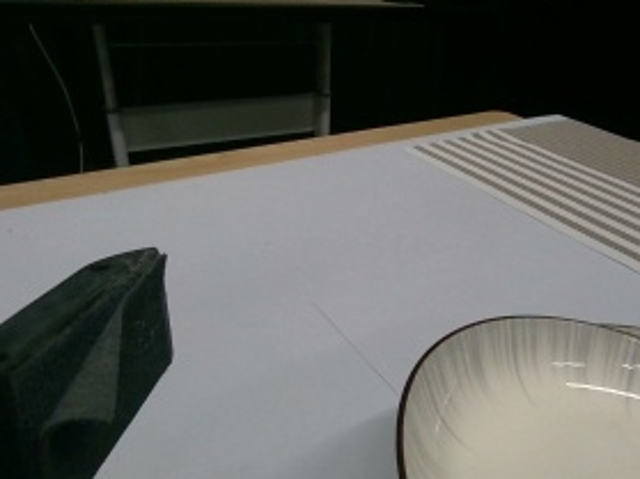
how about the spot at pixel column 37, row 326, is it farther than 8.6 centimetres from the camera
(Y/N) N.
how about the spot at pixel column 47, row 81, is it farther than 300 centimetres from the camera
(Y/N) N.
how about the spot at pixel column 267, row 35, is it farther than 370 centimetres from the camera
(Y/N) N.
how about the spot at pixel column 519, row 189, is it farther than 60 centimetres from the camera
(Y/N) N.
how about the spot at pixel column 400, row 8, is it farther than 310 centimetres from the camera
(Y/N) N.
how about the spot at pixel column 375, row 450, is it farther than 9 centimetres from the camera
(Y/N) Y.
